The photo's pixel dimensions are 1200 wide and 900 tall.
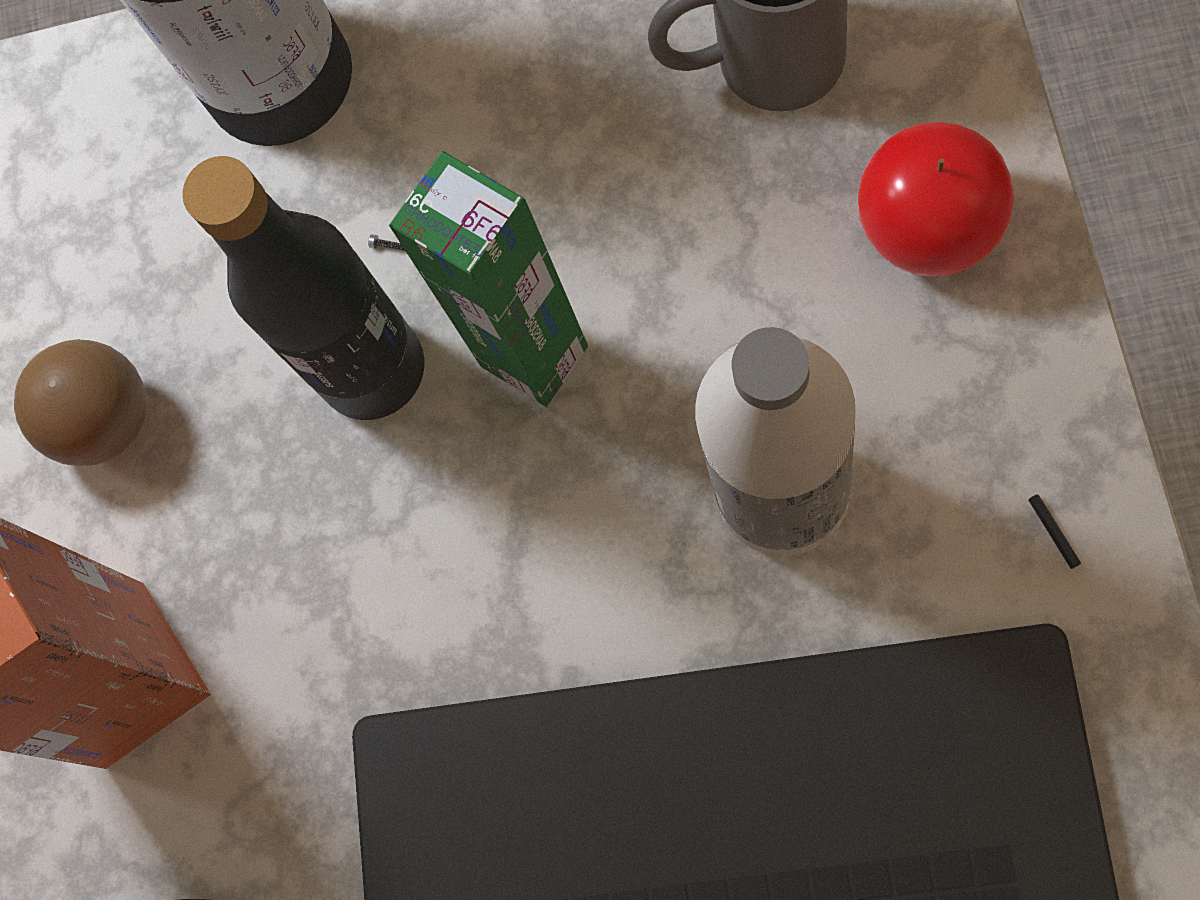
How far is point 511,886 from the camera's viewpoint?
78.7 centimetres

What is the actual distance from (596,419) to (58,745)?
0.309m

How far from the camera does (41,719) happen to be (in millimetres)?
732

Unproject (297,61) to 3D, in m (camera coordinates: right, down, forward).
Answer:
(-0.159, -0.205, 0.862)

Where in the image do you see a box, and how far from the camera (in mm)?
(492,276), 697 mm

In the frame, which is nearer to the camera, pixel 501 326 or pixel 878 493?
pixel 501 326

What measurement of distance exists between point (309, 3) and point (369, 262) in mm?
140

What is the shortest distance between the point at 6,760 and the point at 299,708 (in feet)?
0.519

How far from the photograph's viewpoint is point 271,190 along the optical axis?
36.06 inches

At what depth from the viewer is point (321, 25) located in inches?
34.34

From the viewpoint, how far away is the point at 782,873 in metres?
0.772

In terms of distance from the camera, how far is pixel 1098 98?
1.812 meters

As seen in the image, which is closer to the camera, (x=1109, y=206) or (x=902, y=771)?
(x=902, y=771)

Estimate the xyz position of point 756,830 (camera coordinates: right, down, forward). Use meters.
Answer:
(0.075, 0.181, 0.779)

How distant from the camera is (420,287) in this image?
2.915ft

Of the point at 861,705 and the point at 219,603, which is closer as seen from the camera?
the point at 861,705

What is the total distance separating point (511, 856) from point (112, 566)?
267 mm

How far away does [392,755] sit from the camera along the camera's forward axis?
81.2cm
